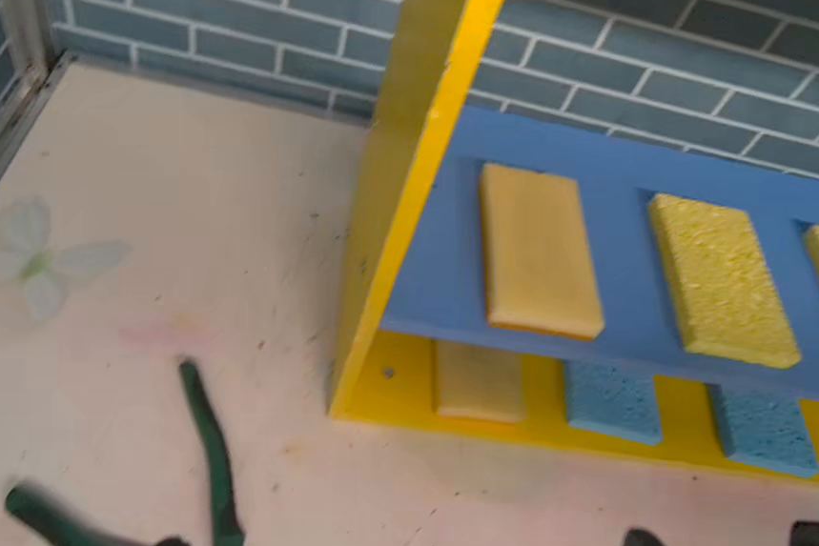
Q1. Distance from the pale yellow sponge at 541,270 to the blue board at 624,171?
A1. Measured in 3D, the distance from the blue board at 624,171 to the pale yellow sponge at 541,270 is 15.4 cm.

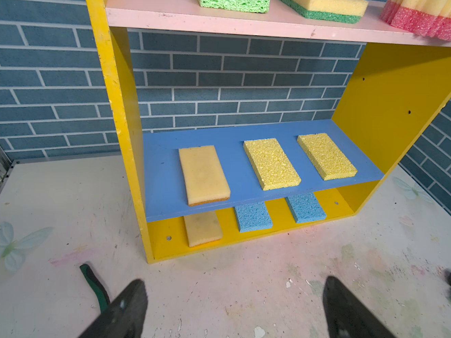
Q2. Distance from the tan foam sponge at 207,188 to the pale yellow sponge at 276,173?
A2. Measured in 3D, the distance from the pale yellow sponge at 276,173 to the tan foam sponge at 207,188 is 13.5 cm.

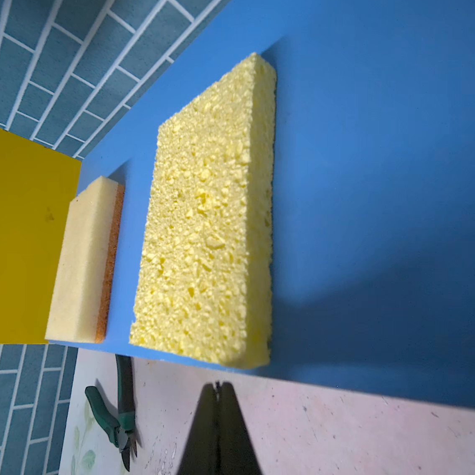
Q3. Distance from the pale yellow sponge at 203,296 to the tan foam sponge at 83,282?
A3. Measured in 3D, the distance from the tan foam sponge at 83,282 to the pale yellow sponge at 203,296 is 12.4 cm.

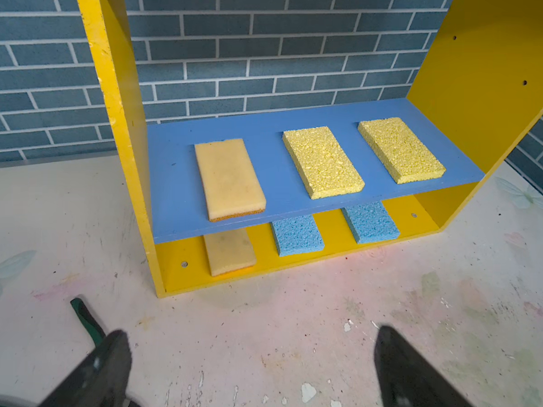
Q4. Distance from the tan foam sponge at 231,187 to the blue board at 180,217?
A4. Measured in 3D, the distance from the blue board at 180,217 to the tan foam sponge at 231,187 is 7.1 cm.

